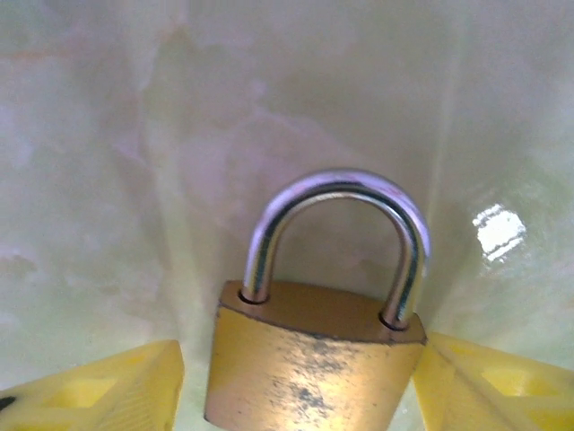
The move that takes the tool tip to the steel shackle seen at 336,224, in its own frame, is 9 mm right, 36 mm up and 5 mm forward.
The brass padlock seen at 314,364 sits 76 mm from the camera.
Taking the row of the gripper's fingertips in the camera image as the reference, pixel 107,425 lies below it.
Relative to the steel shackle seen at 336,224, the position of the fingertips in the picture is lower.
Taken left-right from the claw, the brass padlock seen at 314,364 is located 4 mm right.
